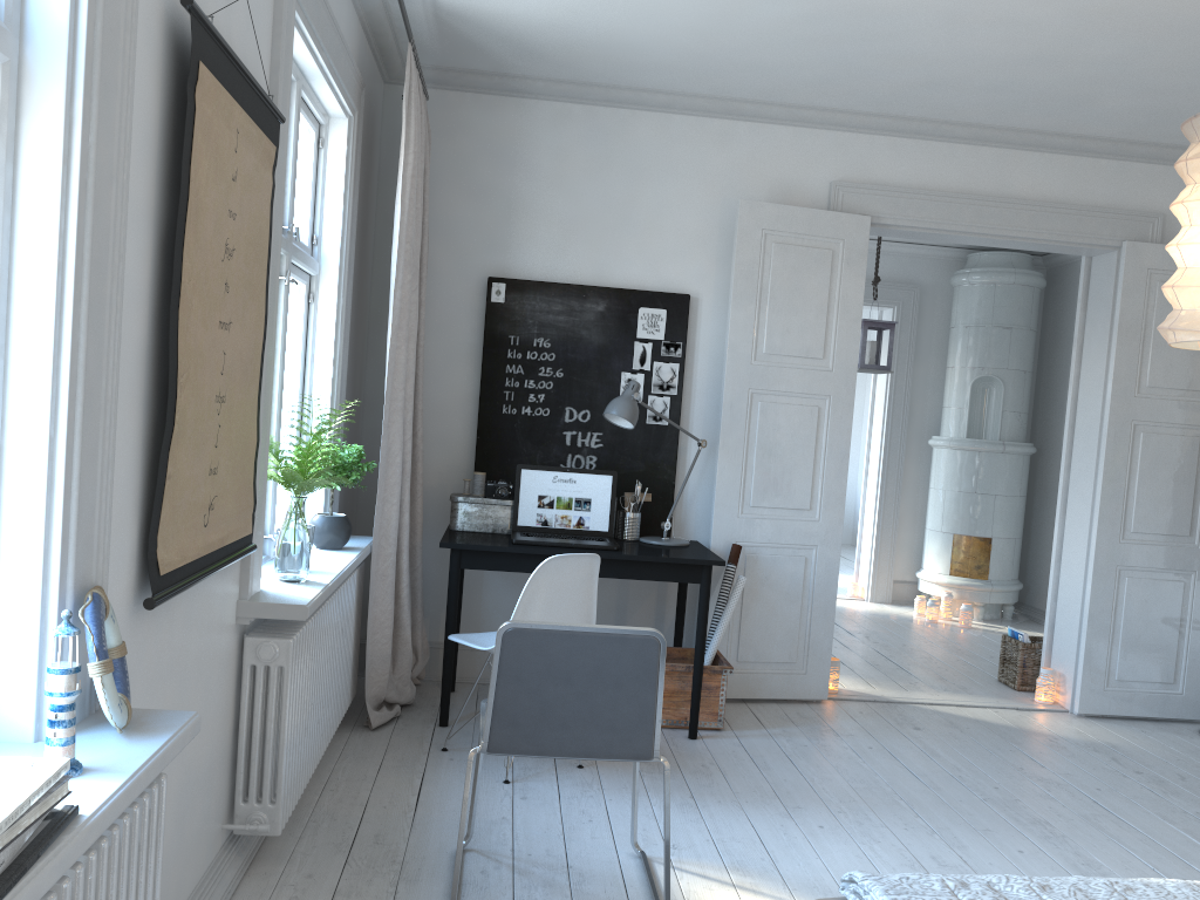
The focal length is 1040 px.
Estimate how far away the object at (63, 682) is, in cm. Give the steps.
Opposite edges: (69, 609), (71, 776)
Actual size ≈ 23.7 cm
Size in pixels = √((71 − 69)² + (776 − 609)²) = 167 px
Depth = focal length × actual size / size in pixels = 1040 × 23.7 / 167 = 147.6 cm
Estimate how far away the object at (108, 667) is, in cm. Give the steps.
Opposite edges: (96, 585), (119, 731)
Actual size ≈ 23.8 cm
Size in pixels = √((119 − 96)² + (731 − 585)²) = 148 px
Depth = focal length × actual size / size in pixels = 1040 × 23.8 / 148 = 167.2 cm
